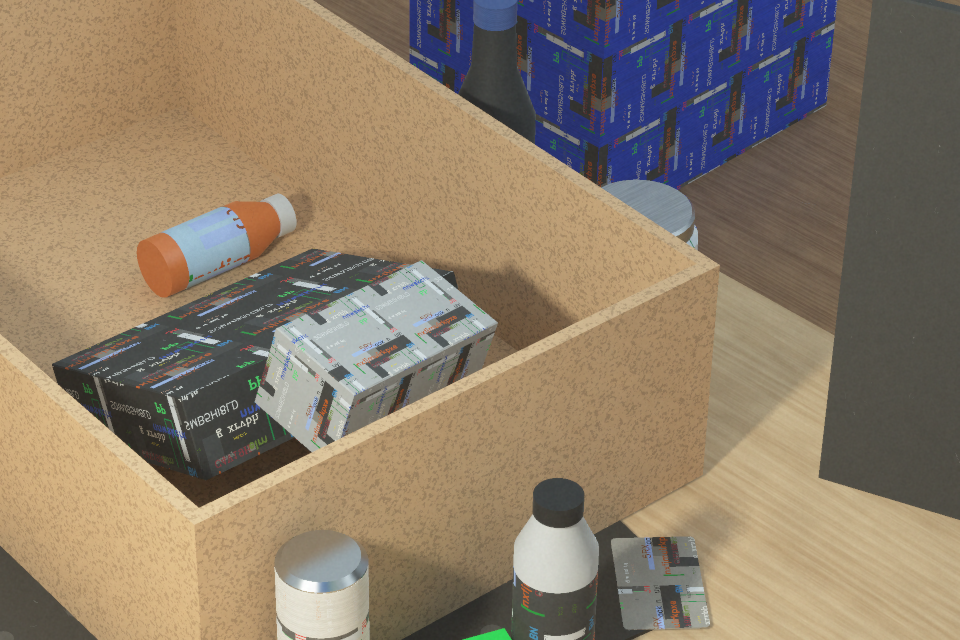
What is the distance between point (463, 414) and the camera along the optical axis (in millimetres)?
1632

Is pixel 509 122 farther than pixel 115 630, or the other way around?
pixel 509 122

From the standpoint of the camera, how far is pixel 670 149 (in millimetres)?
3221

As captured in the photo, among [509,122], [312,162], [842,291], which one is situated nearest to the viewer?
[842,291]

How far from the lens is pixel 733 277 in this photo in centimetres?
313.4

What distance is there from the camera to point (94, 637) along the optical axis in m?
1.695

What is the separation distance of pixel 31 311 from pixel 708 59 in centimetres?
139.6

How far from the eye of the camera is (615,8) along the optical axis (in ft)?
9.915

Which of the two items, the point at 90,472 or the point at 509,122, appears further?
the point at 509,122

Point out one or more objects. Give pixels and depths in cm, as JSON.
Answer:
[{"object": "box", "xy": [372, 355], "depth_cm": 166.3}, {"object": "bottle", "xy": [212, 243], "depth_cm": 197.0}]

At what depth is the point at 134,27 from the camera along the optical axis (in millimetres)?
2116

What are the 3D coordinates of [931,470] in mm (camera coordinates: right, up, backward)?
(255, -85, -1559)

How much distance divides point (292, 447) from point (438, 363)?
7.52 inches

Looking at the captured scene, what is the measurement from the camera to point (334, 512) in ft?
5.239

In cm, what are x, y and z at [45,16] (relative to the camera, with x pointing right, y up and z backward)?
(-32.3, 22.6, -205.4)

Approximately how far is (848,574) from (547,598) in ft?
0.786

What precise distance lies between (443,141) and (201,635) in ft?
1.547

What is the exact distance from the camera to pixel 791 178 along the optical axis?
3.301 metres
